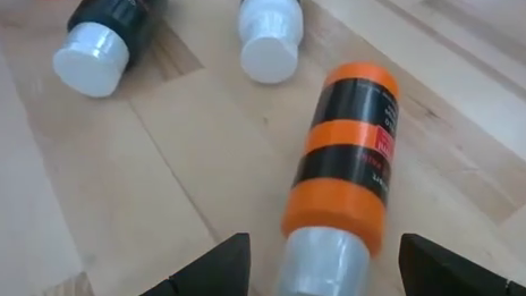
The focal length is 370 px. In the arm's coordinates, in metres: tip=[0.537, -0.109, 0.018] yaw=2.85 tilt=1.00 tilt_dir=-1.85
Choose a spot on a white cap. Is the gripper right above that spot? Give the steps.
White cap: at (323, 275)
Going straight down, the gripper lands at: (333, 247)
Gap right in the picture ≈ -0.002 m
Gap up in the picture ≈ -0.009 m
Picture right, in the arm's axes = (cos(yaw), sin(yaw)) = (cos(2.85), sin(2.85)) = (-0.958, 0.287)
Picture up, in the arm's axes = (-sin(yaw), cos(yaw)) = (-0.287, -0.958)
Move = gap right · picture right + gap up · picture up = -0.002 · (-0.958, 0.287) + (-0.009) · (-0.287, -0.958) = (0.004, 0.008) m
Goal = tip + move = (0.537, -0.109) + (0.004, 0.008) = (0.541, -0.101) m
Length of the move = √(0.004² + 0.008²) = 0.009 m
Lined up (within 0.02 m)? 0.009 < 0.02, so yes
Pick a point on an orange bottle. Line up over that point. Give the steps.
Orange bottle: at (333, 219)
Going straight down, the gripper lands at: (333, 247)
Gap right in the picture ≈ 0.001 m
Gap up in the picture ≈ 0.008 m
Picture right, in the arm's axes = (cos(yaw), sin(yaw)) = (cos(2.85), sin(2.85)) = (-0.958, 0.287)
Picture up, in the arm's axes = (-sin(yaw), cos(yaw)) = (-0.287, -0.958)
Move = gap right · picture right + gap up · picture up = 0.001 · (-0.958, 0.287) + 0.008 · (-0.287, -0.958) = (-0.003, -0.007) m
Goal = tip + move = (0.537, -0.109) + (-0.003, -0.007) = (0.534, -0.116) m
Length of the move = √((-0.003)² + (-0.007)²) = 0.008 m
Lined up before moving (within 0.02 m)? 0.008 < 0.02, so yes
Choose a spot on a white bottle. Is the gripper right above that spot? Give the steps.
White bottle: at (270, 15)
Going straight down, the gripper lands at: (333, 247)
Gap right in the picture ≈ -0.023 m
Gap up in the picture ≈ 0.117 m
Picture right, in the arm's axes = (cos(yaw), sin(yaw)) = (cos(2.85), sin(2.85)) = (-0.958, 0.287)
Picture up, in the arm's axes = (-sin(yaw), cos(yaw)) = (-0.287, -0.958)
Move = gap right · picture right + gap up · picture up = -0.023 · (-0.958, 0.287) + 0.117 · (-0.287, -0.958) = (-0.012, -0.119) m
Goal = tip + move = (0.537, -0.109) + (-0.012, -0.119) = (0.525, -0.228) m
Length of the move = √((-0.012)² + (-0.119)²) = 0.120 m
Lined up (within 0.02 m)? 0.120 ≥ 0.02, so no
